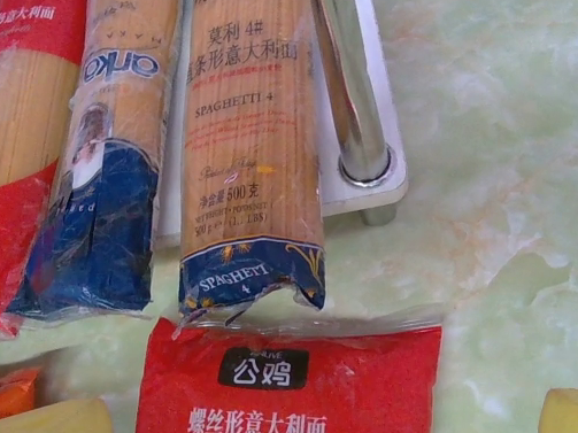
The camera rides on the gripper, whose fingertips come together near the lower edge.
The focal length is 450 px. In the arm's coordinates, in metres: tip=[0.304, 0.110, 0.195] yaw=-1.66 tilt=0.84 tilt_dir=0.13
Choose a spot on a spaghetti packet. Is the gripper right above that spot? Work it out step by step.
Spaghetti packet: pixel (6, 148)
Going straight down, the gripper lands at: (398, 417)
Offset right in the image ≈ -0.213 m
Offset up in the image ≈ 0.155 m
Image right, in the arm's axes = (cos(yaw), sin(yaw)) = (cos(-1.66), sin(-1.66)) = (-0.089, -0.996)
Image up, in the arm's axes = (-sin(yaw), cos(yaw)) = (0.996, -0.089)
Move = offset right × image right + offset up × image up = -0.213 × (-0.089, -0.996) + 0.155 × (0.996, -0.089) = (0.173, 0.198) m
Target = tip + move = (0.304, 0.110) + (0.173, 0.198) = (0.477, 0.308) m
Length of the move = √(0.173² + 0.198²) = 0.263 m
Lined up (within 0.02 m)? 0.263 ≥ 0.02, so no
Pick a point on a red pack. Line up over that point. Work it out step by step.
Red pack: pixel (307, 418)
Going straight down, the gripper lands at: (398, 417)
Offset right in the image ≈ -0.045 m
Offset up in the image ≈ 0.000 m
Image right, in the arm's axes = (cos(yaw), sin(yaw)) = (cos(-1.66), sin(-1.66)) = (-0.089, -0.996)
Image up, in the arm's axes = (-sin(yaw), cos(yaw)) = (0.996, -0.089)
Move = offset right × image right + offset up × image up = -0.045 × (-0.089, -0.996) + 0.000 × (0.996, -0.089) = (0.004, 0.045) m
Target = tip + move = (0.304, 0.110) + (0.004, 0.045) = (0.308, 0.155) m
Length of the move = √(0.004² + 0.045²) = 0.045 m
Lined up before the move (within 0.02 m)? 0.045 ≥ 0.02, so no
